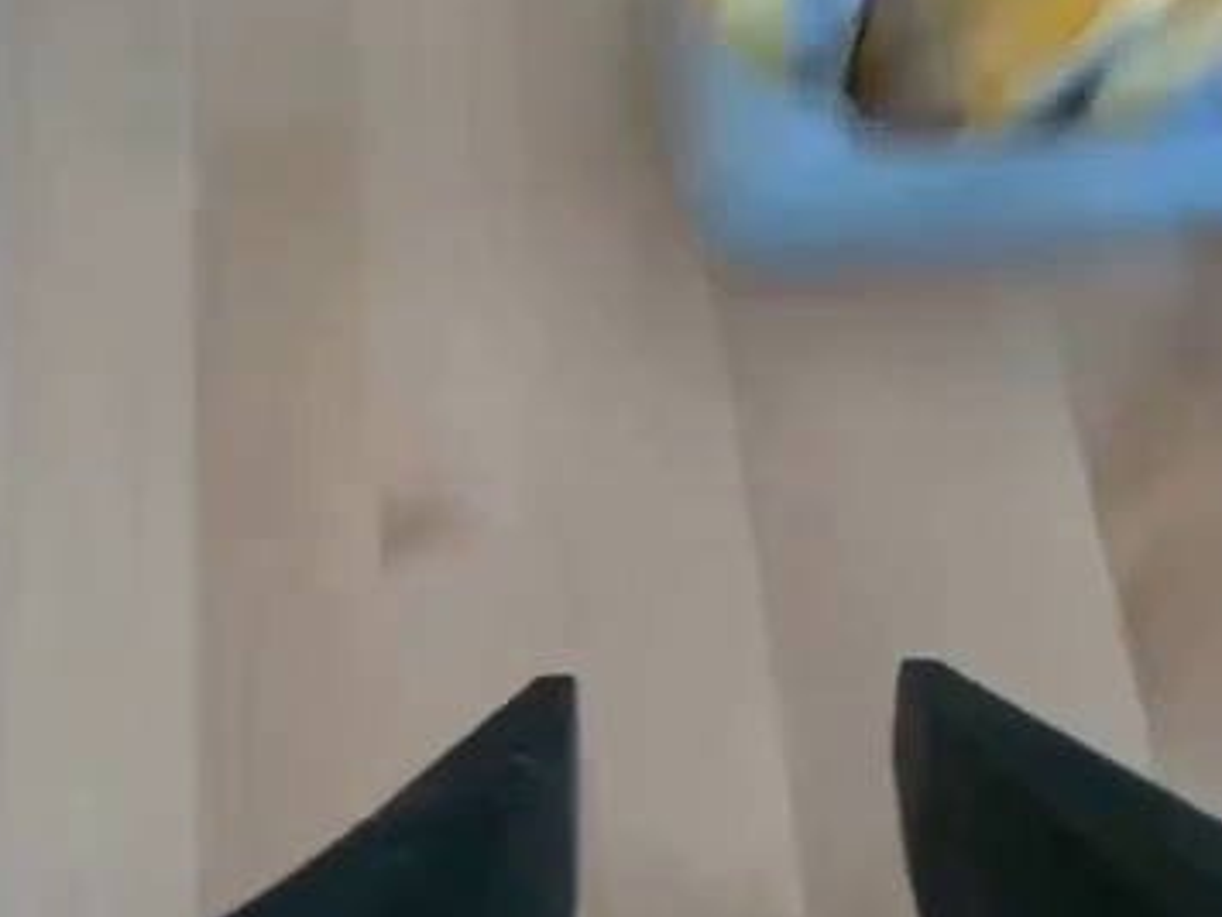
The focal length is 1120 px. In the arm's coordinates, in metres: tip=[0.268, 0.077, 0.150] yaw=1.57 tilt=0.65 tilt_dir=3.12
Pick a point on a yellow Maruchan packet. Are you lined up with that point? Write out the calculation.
Yellow Maruchan packet: at (1203, 53)
Where the gripper would land if it went straight down: (649, 829)
Offset right in the picture ~ 0.121 m
Offset up in the picture ~ 0.167 m
Picture right, in the arm's axes = (cos(yaw), sin(yaw)) = (cos(1.57), sin(1.57)) = (0.001, 1.000)
Picture up, in the arm's axes = (-sin(yaw), cos(yaw)) = (-1.000, 0.001)
Move = offset right * picture right + offset up * picture up = 0.121 * (0.001, 1.000) + 0.167 * (-1.000, 0.001) = (-0.167, 0.121) m
New position = tip + move = (0.268, 0.077) + (-0.167, 0.121) = (0.101, 0.198) m
Length of the move = sqrt((-0.167)**2 + 0.121**2) = 0.206 m
Lined up (within 0.02 m)? 0.206 >= 0.02, so no
